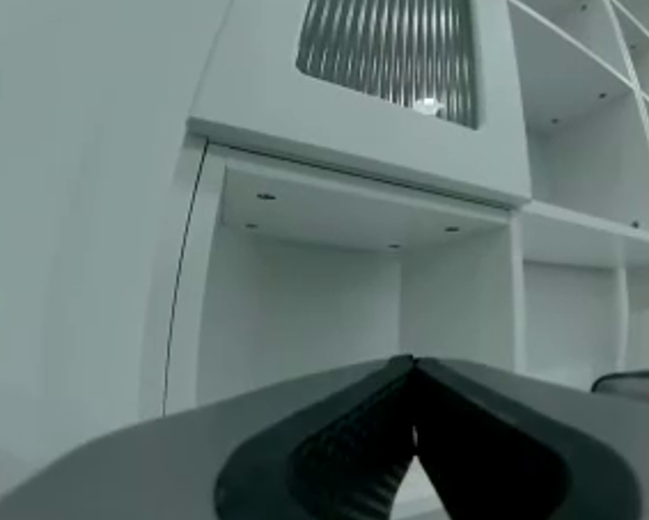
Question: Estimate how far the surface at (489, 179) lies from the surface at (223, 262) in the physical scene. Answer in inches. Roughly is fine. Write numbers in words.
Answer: fourteen inches

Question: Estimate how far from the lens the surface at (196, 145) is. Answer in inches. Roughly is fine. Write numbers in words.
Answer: nine inches

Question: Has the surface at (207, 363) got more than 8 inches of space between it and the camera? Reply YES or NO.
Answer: YES

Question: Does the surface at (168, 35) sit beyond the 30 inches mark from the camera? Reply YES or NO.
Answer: NO

